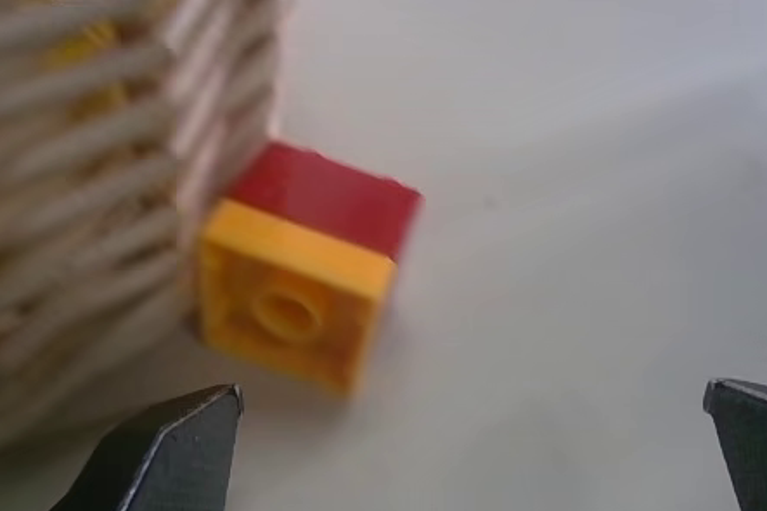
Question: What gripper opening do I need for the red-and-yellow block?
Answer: About 31 mm

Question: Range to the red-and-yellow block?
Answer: About 115 mm

